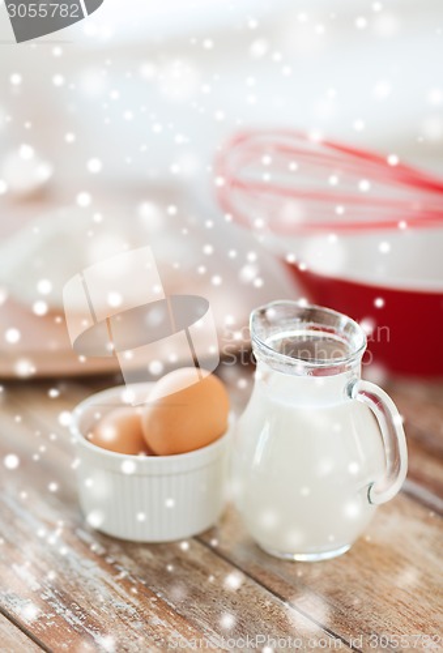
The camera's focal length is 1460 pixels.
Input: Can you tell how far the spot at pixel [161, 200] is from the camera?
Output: Roughly 121.5 cm
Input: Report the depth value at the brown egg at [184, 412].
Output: Roughly 81.3 cm
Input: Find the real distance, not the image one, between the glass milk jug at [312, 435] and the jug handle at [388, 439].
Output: Roughly 4.4 cm
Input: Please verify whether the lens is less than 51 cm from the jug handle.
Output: No
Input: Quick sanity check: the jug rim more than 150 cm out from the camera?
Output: No
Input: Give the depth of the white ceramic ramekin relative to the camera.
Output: Roughly 82.4 cm
